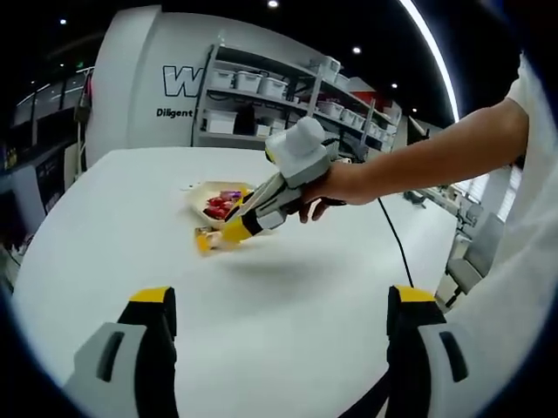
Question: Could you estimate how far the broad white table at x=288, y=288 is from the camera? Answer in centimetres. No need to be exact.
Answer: 27 cm

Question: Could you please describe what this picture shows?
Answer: A person's arm reaches over a white table holding a grey, black and white gripper device with yellow tips near a small tray of colourful packaged items, with storage shelves in the background.

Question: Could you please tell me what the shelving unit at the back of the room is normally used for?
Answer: It is normally used for storing and organising things.

